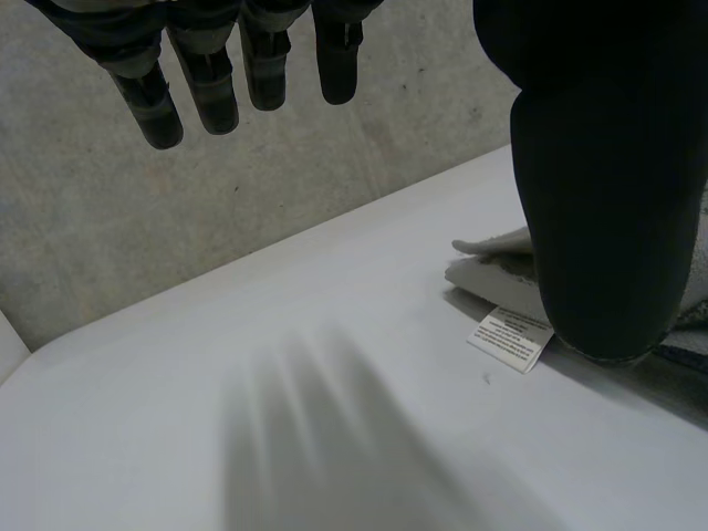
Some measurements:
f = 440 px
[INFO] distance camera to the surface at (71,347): 552 mm
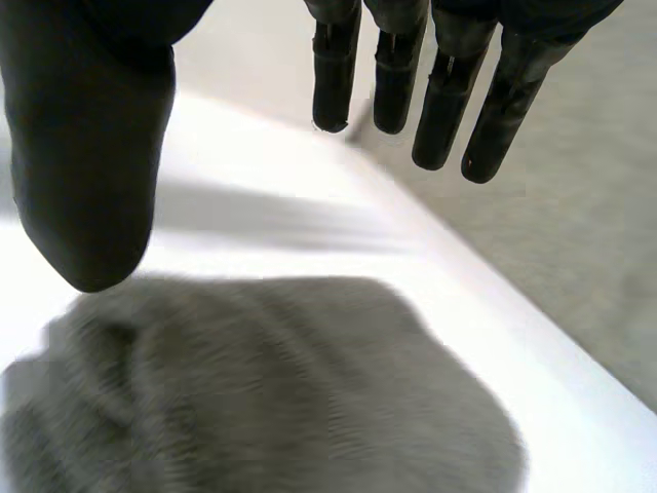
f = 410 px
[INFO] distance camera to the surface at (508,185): 668 mm
